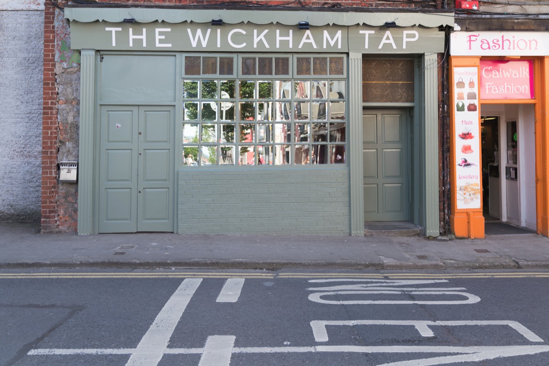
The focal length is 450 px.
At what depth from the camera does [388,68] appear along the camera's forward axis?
966 cm

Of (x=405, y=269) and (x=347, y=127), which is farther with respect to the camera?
(x=347, y=127)

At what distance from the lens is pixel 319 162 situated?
30.9ft

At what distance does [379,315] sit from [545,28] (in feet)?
25.2

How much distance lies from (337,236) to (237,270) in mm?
2845

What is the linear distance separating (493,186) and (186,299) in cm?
912

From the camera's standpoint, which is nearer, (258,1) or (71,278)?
(71,278)

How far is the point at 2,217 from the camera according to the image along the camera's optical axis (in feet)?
34.7

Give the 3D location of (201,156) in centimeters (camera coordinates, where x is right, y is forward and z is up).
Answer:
(-150, 928, 54)

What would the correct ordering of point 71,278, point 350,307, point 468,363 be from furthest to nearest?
point 71,278
point 350,307
point 468,363

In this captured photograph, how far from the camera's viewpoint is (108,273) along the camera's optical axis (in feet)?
22.0

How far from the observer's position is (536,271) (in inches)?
275

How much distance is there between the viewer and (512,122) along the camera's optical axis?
10.5 metres

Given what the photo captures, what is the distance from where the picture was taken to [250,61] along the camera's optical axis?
30.4ft

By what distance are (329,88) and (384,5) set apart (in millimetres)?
2030

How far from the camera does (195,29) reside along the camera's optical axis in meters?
9.03

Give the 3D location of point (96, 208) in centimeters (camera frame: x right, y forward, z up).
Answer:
(-360, 915, -52)

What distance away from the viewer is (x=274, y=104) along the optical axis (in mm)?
9320

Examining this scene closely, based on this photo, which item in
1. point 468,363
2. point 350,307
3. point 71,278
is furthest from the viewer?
point 71,278

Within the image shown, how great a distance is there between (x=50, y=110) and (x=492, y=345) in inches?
342

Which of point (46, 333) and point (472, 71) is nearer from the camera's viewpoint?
point (46, 333)

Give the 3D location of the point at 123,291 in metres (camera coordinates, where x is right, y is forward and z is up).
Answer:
(-1.93, 5.77, -1.38)

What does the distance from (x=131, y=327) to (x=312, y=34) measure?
6.78m
